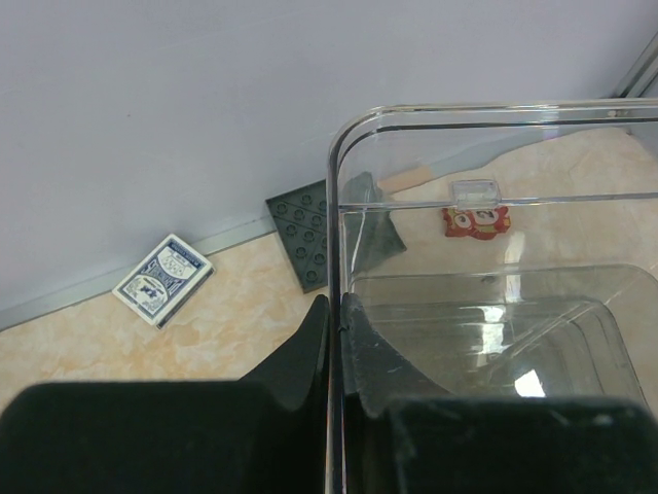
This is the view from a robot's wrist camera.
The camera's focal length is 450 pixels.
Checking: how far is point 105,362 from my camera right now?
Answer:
46.0 cm
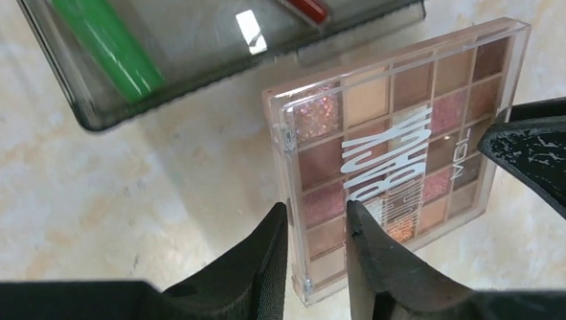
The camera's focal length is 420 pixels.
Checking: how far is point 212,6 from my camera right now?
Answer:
20.4 cm
